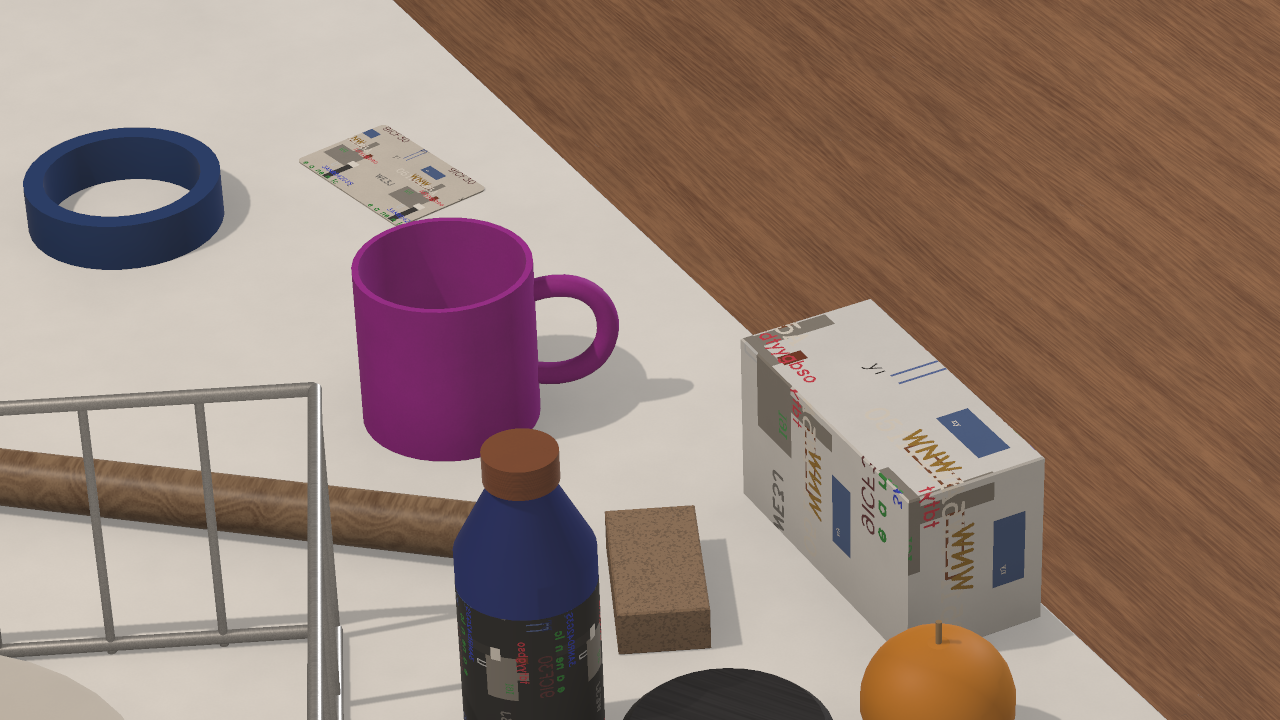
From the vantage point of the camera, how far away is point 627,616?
168.9 centimetres

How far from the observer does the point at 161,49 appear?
2.15 m

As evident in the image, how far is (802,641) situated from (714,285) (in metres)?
1.53

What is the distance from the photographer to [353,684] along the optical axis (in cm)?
168.8

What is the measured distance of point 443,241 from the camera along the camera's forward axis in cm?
185.0

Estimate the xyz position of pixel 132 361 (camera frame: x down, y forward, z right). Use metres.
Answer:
(0.001, 1.899, -0.234)

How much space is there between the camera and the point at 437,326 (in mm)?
1784

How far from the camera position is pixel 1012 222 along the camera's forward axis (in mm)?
3295

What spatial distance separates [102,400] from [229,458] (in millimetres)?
192

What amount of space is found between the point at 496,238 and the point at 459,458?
101mm

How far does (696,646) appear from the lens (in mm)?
1700

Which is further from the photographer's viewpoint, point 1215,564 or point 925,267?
point 925,267

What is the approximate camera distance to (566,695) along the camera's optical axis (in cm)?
159.8

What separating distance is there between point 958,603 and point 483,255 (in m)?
0.30

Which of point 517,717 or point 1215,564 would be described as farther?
point 1215,564

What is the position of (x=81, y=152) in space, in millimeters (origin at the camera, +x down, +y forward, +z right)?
(-102, 2021, -274)

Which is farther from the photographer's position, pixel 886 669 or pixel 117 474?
pixel 117 474
